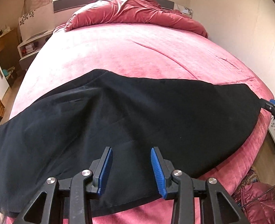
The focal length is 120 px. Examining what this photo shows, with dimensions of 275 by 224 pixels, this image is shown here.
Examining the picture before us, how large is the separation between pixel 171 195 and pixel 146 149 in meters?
0.103

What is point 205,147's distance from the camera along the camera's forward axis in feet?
0.572

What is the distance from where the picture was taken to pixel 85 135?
0.175 meters

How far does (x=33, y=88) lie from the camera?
0.256m

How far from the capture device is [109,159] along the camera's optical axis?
9.9 cm

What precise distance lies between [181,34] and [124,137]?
3.321 ft

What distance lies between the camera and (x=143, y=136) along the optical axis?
17.6cm

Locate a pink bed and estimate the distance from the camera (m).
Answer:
(134,48), 0.431 m

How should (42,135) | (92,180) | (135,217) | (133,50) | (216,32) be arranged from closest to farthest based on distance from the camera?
(92,180), (135,217), (42,135), (133,50), (216,32)

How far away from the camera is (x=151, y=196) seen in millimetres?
128

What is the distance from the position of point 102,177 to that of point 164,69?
333mm

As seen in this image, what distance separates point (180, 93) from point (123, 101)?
0.384ft

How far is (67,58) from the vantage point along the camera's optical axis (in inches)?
14.04

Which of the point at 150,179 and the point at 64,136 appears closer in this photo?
the point at 150,179

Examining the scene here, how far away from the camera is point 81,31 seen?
2.095 feet

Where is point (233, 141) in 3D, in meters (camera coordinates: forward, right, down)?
(0.184, 0.193, 0.056)

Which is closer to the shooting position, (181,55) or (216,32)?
(181,55)

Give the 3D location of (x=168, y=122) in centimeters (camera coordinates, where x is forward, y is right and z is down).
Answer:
(19.3, 5.0, 1.6)

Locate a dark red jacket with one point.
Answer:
[262, 206]
